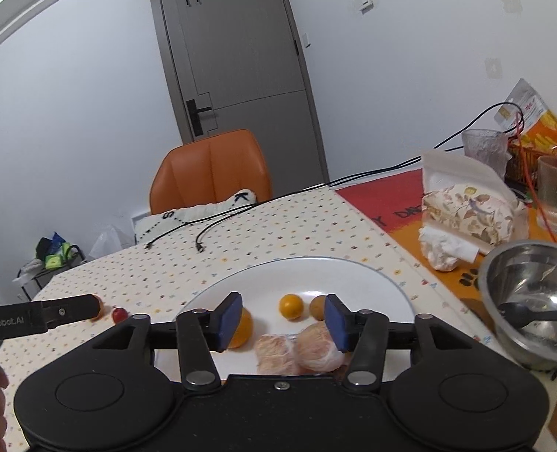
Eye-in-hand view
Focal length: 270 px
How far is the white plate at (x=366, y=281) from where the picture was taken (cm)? 23.4
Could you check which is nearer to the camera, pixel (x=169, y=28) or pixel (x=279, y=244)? pixel (x=279, y=244)
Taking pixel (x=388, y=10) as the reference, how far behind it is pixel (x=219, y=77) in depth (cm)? 81.6
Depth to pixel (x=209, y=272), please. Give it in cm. 37.7
